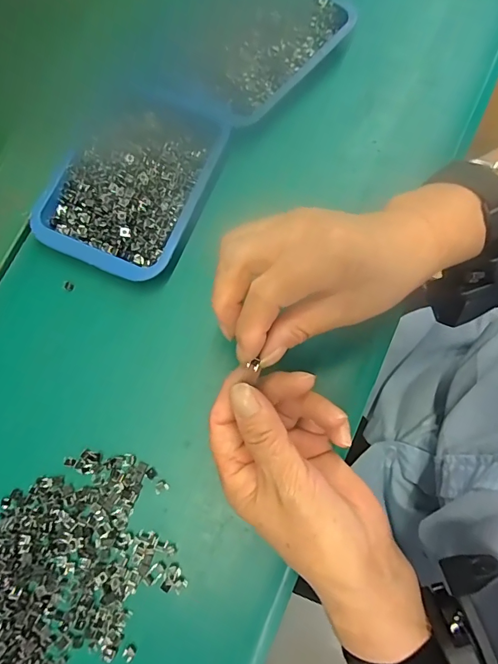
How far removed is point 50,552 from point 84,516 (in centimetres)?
3.1

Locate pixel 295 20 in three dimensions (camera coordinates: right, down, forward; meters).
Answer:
(0.038, -0.255, 0.336)

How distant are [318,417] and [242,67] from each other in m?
0.282

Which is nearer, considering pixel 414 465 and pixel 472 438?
pixel 472 438

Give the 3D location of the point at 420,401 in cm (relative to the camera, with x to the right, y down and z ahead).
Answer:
(17.0, 6.9, 41.5)

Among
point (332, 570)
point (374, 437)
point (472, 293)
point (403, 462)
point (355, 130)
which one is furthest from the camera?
point (374, 437)

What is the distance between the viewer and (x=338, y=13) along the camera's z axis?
1.147ft

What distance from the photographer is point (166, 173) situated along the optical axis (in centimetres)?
33.1

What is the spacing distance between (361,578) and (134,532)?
16.0 cm

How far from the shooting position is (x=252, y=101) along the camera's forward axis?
336 mm

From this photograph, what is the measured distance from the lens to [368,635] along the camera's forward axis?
0.211 metres

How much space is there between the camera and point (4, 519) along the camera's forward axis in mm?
291

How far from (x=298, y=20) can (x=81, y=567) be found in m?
0.447

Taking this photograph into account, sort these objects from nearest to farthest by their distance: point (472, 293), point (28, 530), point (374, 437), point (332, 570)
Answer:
1. point (332, 570)
2. point (472, 293)
3. point (28, 530)
4. point (374, 437)

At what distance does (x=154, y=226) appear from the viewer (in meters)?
0.325

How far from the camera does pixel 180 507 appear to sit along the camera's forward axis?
29.3 centimetres

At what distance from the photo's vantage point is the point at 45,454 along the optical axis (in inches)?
11.89

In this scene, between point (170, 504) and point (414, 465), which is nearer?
point (170, 504)

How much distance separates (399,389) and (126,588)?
1.013 ft

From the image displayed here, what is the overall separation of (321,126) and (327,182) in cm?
4.9

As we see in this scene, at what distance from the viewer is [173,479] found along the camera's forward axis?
29.8 cm

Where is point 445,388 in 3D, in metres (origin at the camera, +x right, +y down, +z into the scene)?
(0.190, 0.054, 0.406)

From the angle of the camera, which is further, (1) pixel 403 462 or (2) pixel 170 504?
(1) pixel 403 462
